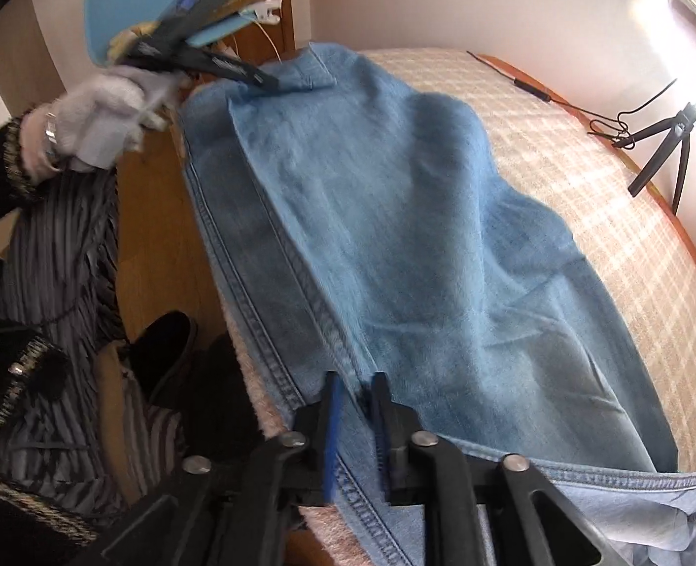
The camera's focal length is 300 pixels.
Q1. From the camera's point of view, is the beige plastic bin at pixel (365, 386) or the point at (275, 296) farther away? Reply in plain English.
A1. I don't see the beige plastic bin anywhere in the frame.

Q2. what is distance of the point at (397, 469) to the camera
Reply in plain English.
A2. The point at (397, 469) is at a depth of 0.067 m.

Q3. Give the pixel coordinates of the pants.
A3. (392, 204)

